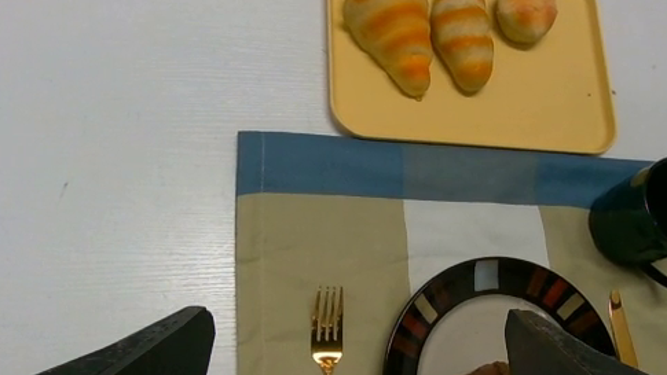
**What forward distance along the approach axis separates the fingertips from the croissant @ column 384, row 4 (cm)? Just the number.**
40.6

